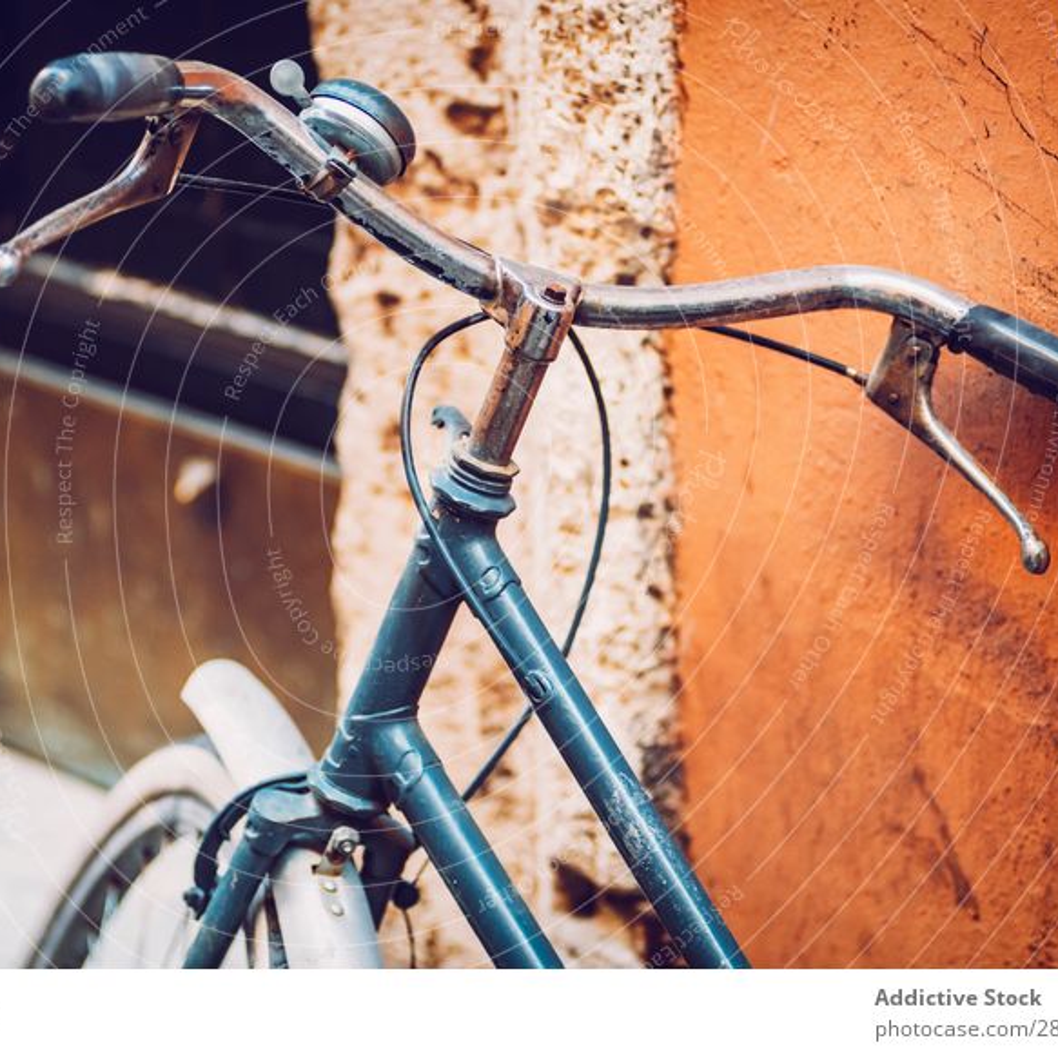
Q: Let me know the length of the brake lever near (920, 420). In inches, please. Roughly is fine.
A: I'd say 6 in.
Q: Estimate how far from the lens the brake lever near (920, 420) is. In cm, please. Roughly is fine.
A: Somewhere near 127 cm.
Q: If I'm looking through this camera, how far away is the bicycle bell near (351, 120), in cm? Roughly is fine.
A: The depth is 125 cm.
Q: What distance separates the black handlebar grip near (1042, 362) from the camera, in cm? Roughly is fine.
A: Roughly 126 cm.
